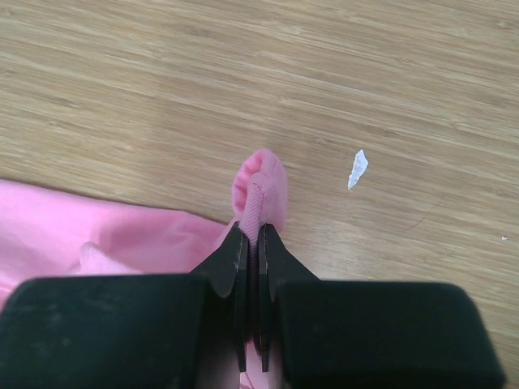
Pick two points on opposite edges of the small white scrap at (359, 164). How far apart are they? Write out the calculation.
Real size ~ 2.5 cm
Opposite edges: (354, 185), (363, 152)
Size in the image = sqrt((363 - 354)**2 + (185 - 152)**2) = 34 px
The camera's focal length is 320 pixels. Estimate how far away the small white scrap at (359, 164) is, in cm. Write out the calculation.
Distance from the camera = focal length * real size / size in the image = 320 * 2.5 / 34 = 23.5 cm
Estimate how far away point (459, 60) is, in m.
0.222
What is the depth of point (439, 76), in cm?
22.3
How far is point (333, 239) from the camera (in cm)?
23.4
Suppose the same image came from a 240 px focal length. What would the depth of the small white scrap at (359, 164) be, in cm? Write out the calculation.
Distance from the camera = focal length * real size / size in the image = 240 * 2.5 / 34 = 17.6 cm
